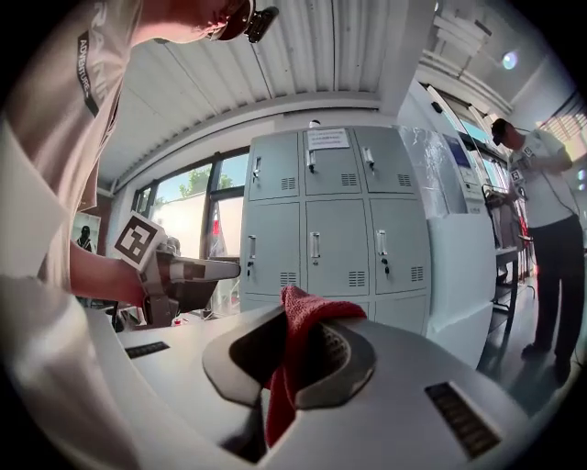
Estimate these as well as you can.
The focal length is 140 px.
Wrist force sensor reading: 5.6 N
**Distance to the lockers located at (x=326, y=220) exceeds distance to the point located at (x=307, y=316) by how much (mm)?**
Roughly 520 millimetres farther from the camera.

**Point (x=304, y=161) or point (x=398, y=219), which one's closer?**
Should be point (x=398, y=219).

**Checking: how far is point (x=204, y=188) from my camera right now (mm)?**
It's 1693 millimetres away.

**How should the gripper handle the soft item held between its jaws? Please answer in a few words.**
Grip gently and avoid snagging it.

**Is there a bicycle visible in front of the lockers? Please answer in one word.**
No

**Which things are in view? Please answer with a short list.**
Lockers, red cloth, gripper, windows, people

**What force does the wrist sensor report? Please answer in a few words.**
5.6 N

